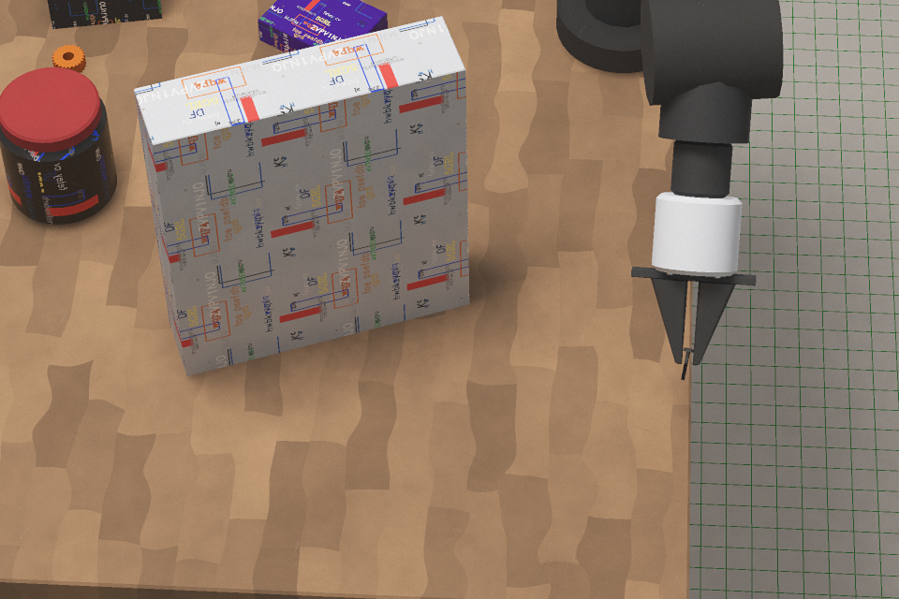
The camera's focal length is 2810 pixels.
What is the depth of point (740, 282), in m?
2.032
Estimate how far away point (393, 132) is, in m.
2.020
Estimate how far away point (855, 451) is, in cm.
313.8
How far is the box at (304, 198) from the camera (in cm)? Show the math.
Real size ~ 23.4 cm
Opposite edges: (156, 233), (467, 160)
Apparent size = sqrt((467 - 156)**2 + (233 - 160)**2) = 319 px
Depth = focal length * real size / apparent size = 2810 * 23.4 / 319 = 206.1 cm
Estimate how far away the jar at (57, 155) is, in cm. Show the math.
Real size ~ 12.5 cm
Opposite edges: (43, 69), (68, 223)
Apparent size = sqrt((68 - 43)**2 + (223 - 69)**2) = 156 px
Depth = focal length * real size / apparent size = 2810 * 12.5 / 156 = 225.2 cm
